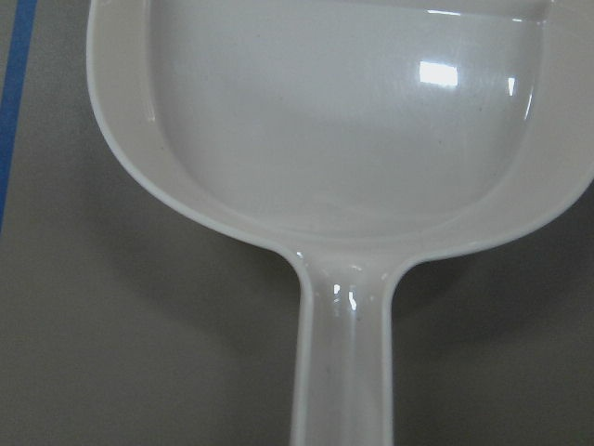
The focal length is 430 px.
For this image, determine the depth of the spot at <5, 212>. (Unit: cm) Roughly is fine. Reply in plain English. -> From the viewpoint of this photo, the spot at <5, 212> is 21 centimetres away.
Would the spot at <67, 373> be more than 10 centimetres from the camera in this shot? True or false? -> true
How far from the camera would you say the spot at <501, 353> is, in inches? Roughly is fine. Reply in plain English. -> The estimated depth of the spot at <501, 353> from the camera is 8 inches.
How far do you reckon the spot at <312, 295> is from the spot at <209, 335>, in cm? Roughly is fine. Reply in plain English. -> A straight line from the spot at <312, 295> to the spot at <209, 335> would be 8 centimetres long.
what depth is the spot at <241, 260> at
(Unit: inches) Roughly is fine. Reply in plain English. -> The camera sees the spot at <241, 260> at a depth of 8 inches.
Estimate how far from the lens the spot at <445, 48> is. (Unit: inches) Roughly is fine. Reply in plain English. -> Relative to the camera, the spot at <445, 48> sits at a depth of 9 inches.
